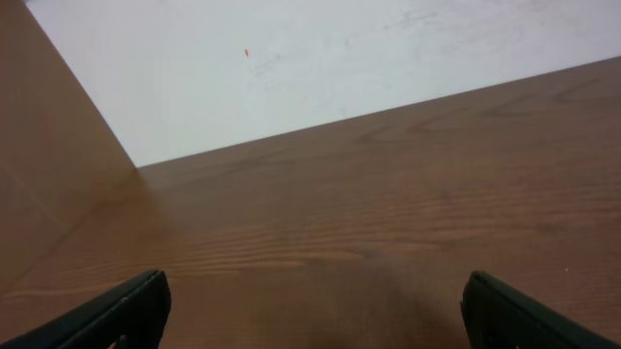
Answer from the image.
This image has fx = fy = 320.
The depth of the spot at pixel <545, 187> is 32.5 cm.
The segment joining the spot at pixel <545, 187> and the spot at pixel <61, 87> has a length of 78.1 cm.
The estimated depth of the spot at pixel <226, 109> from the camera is 63.6 cm.
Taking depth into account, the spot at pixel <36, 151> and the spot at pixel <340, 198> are 52.4 cm apart.
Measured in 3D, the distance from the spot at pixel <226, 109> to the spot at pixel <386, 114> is 31.2 cm.
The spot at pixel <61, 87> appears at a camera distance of 59.6 cm.
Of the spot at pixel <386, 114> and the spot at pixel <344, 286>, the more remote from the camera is the spot at pixel <386, 114>.
